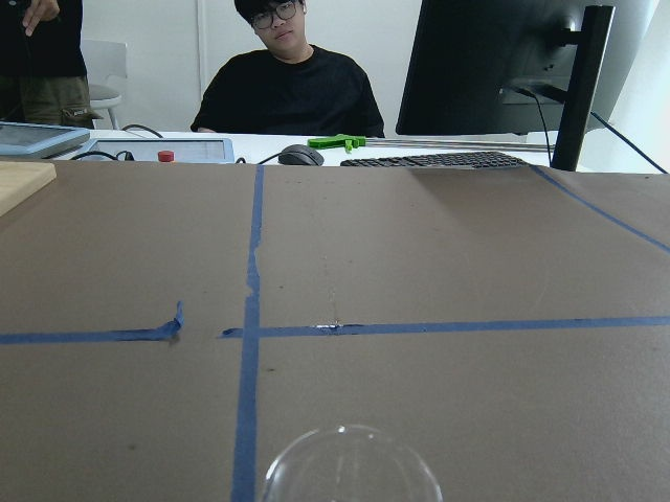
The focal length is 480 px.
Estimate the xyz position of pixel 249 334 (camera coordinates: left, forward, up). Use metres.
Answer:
(0.055, 0.307, -0.054)

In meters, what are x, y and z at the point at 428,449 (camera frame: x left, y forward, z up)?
(-0.044, 0.231, -0.095)

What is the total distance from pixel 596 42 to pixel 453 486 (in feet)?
2.391

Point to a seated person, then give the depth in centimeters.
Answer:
(286,78), 149.2 centimeters

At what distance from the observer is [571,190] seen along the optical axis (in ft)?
2.102

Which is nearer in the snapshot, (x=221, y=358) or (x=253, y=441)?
(x=253, y=441)

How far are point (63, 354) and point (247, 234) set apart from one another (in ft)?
0.661

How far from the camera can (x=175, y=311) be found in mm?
326

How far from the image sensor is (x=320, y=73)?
1505mm

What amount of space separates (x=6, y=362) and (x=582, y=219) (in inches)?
21.56

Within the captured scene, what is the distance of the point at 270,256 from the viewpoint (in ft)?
1.344

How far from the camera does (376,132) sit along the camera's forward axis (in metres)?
1.564

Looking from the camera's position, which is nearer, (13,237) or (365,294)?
(365,294)

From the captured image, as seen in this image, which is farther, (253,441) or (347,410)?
(347,410)

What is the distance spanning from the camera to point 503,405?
0.859ft

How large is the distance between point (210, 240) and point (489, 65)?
536 mm

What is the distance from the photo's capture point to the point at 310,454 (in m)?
0.224

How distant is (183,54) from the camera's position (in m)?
2.313
